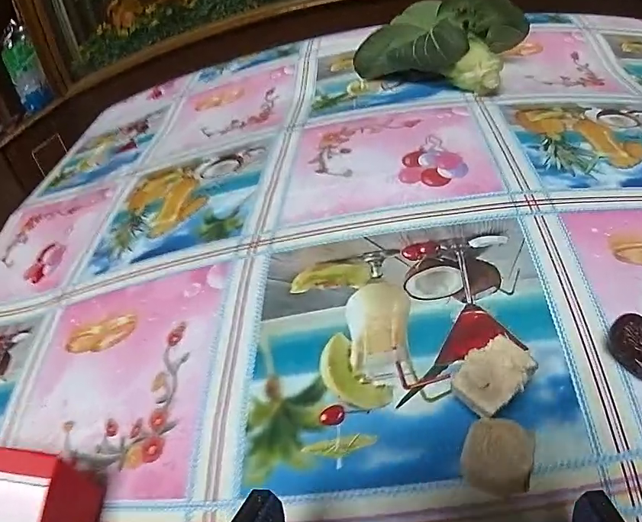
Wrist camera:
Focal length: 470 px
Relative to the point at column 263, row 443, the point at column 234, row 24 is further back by 916 mm.
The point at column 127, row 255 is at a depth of 285 mm.
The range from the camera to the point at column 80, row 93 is 1179 mm.
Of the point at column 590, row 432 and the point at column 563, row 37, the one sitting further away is the point at column 563, row 37.
